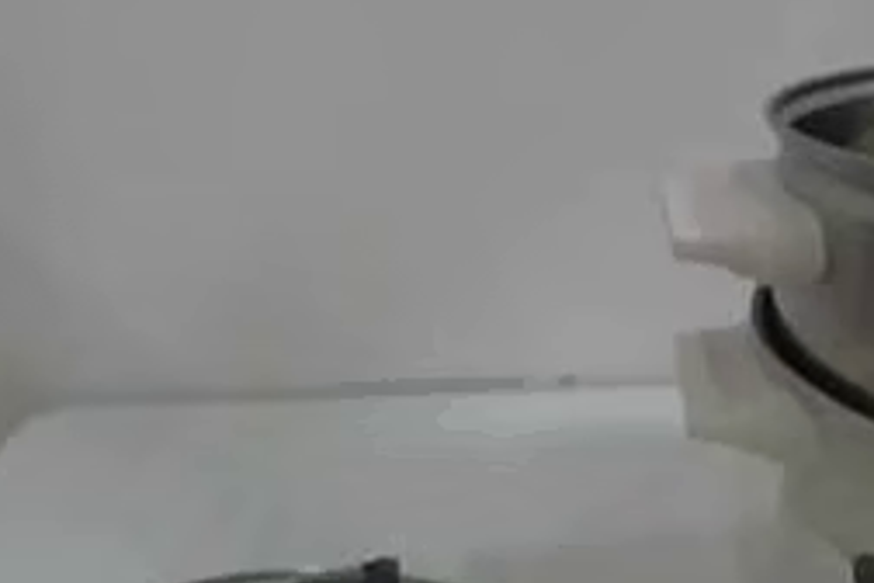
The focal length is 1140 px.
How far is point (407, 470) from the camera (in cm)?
61.8
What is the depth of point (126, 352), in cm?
70.9
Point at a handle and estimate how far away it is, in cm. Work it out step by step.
Location: (743, 230)
Edges: (667, 222), (816, 222)
Size in pixels = 816 - 667 = 149 px
Real size: about 4.6 cm
Distance = focal length * real size / size in pixels = 1140 * 4.6 / 149 = 35.2 cm
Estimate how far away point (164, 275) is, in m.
0.694
